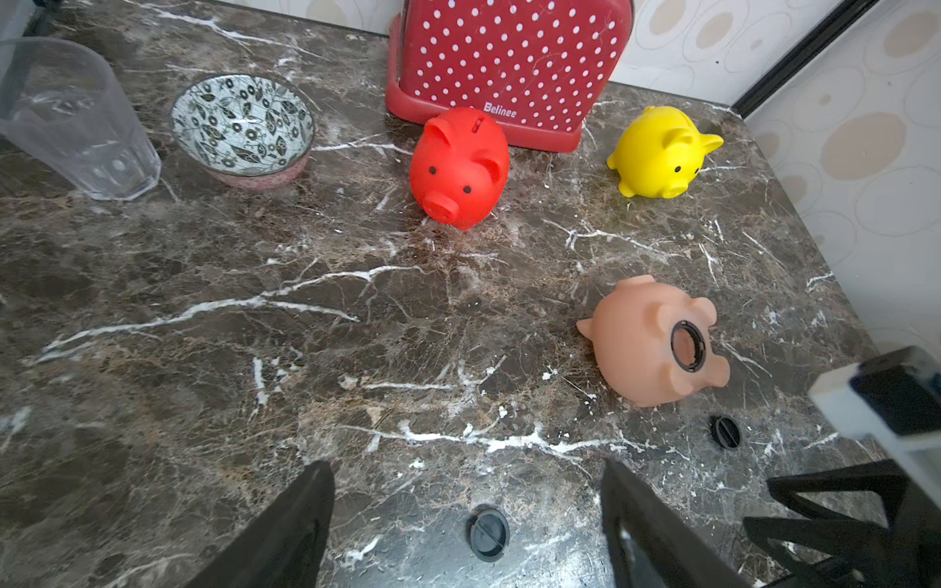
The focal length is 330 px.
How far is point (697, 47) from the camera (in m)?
0.628
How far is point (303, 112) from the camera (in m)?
0.335
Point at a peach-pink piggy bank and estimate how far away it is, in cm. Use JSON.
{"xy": [648, 325], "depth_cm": 29.6}
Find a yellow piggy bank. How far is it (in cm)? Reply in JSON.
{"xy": [661, 150], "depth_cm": 43.1}
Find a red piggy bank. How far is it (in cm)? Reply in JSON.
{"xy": [458, 170], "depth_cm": 31.1}
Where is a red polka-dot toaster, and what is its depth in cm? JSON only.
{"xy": [521, 60], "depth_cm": 36.6}
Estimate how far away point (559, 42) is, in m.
0.355
